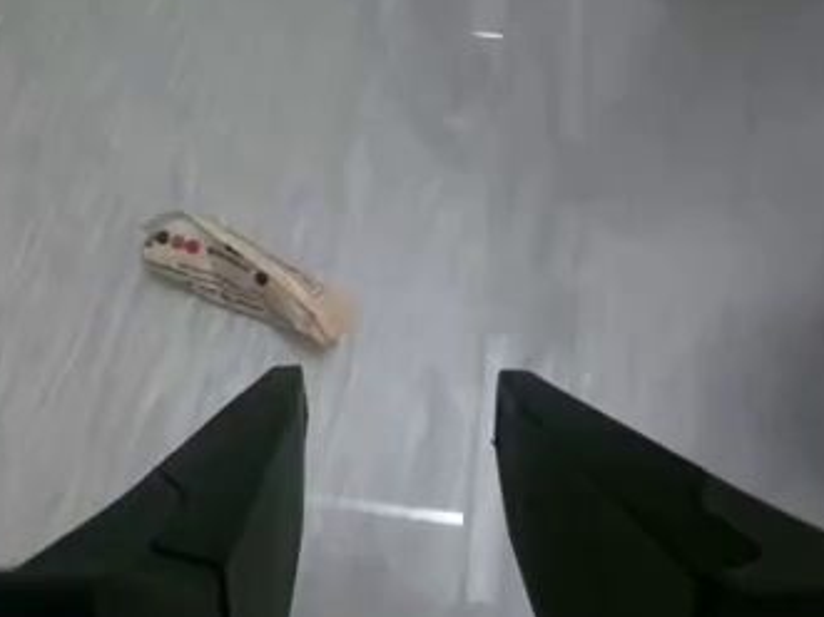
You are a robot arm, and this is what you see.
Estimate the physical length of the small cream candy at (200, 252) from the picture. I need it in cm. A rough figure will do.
8

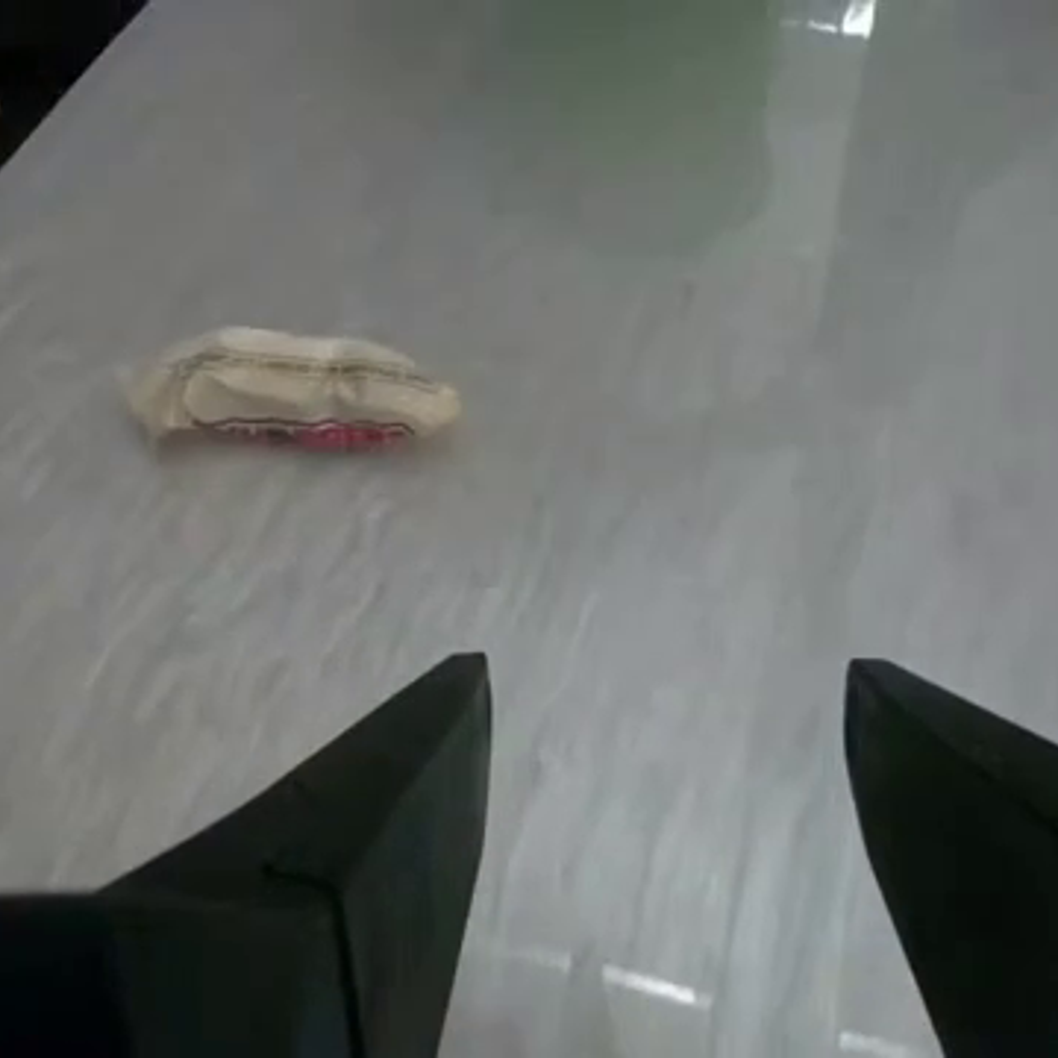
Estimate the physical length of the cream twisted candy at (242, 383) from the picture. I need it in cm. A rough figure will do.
8

